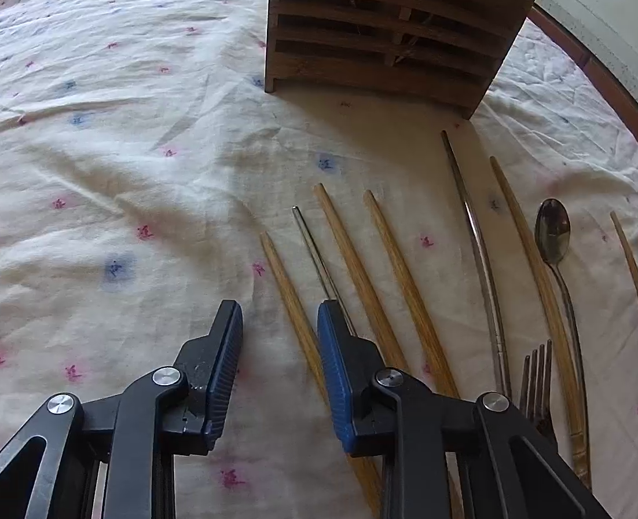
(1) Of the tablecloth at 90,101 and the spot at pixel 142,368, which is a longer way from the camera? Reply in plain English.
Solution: Checking the tablecloth at 90,101 against the spot at pixel 142,368, the farther from the camera turns out to be the tablecloth at 90,101.
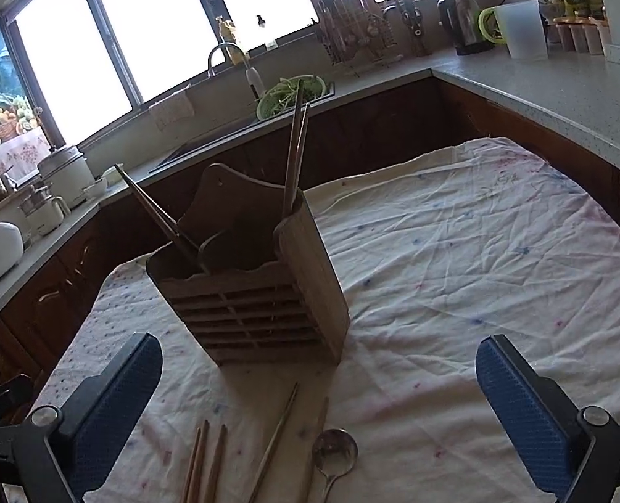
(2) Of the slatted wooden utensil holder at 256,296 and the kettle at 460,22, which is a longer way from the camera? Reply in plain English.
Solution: Checking the slatted wooden utensil holder at 256,296 against the kettle at 460,22, the farther from the camera turns out to be the kettle.
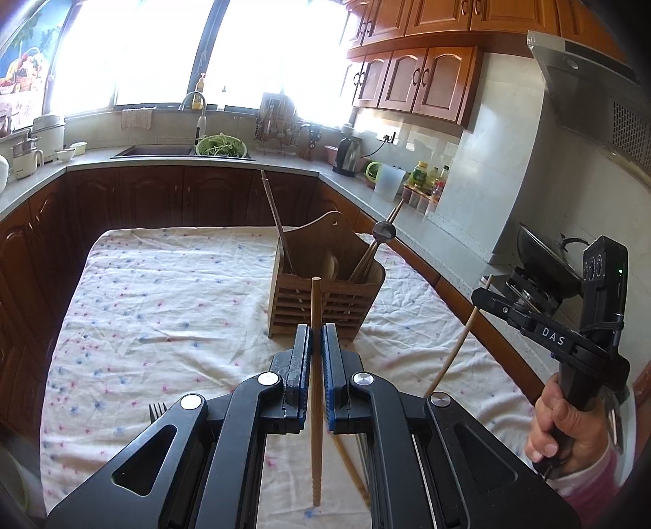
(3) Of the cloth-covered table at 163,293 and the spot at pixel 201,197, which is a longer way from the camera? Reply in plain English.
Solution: Checking the cloth-covered table at 163,293 against the spot at pixel 201,197, the farther from the camera turns out to be the spot at pixel 201,197.
